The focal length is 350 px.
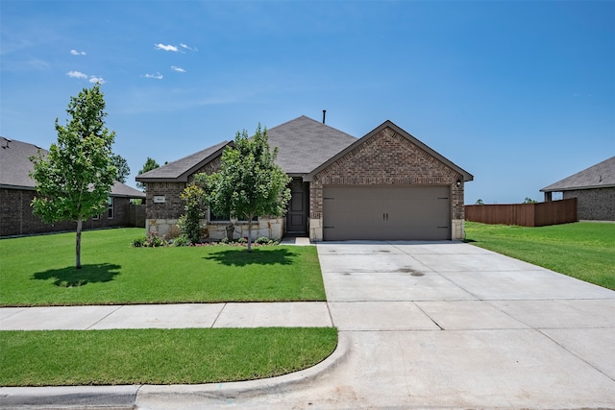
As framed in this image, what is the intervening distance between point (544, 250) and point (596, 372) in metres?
10.6

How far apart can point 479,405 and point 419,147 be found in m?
13.2

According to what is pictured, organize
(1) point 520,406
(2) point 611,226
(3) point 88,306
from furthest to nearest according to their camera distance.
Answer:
(2) point 611,226, (3) point 88,306, (1) point 520,406

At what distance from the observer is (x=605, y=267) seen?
9852 millimetres

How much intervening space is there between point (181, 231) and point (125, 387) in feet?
39.5

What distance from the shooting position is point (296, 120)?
2253cm

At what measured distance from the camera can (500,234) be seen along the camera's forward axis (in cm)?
2050

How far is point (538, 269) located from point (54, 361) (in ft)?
36.4

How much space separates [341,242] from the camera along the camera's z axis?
15.3 meters

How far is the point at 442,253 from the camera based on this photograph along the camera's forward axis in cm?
1233

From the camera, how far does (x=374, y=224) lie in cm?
1594

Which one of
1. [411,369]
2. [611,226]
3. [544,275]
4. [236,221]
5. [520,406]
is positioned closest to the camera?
[520,406]

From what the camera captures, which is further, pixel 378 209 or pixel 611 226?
pixel 611 226

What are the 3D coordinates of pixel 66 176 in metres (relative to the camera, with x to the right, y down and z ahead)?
(-6.48, -0.78, 9.33)

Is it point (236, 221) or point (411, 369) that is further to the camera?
point (236, 221)

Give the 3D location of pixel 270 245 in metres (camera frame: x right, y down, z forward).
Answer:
(-1.52, 1.66, 14.22)

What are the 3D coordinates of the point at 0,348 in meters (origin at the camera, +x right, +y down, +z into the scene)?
(-4.08, 1.90, 4.60)

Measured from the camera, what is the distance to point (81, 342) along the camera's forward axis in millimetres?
4750

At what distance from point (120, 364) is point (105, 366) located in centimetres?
16

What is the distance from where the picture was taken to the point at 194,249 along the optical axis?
13.3 m

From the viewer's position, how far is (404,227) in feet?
52.3

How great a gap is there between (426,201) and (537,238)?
748cm

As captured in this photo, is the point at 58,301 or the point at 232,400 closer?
the point at 232,400
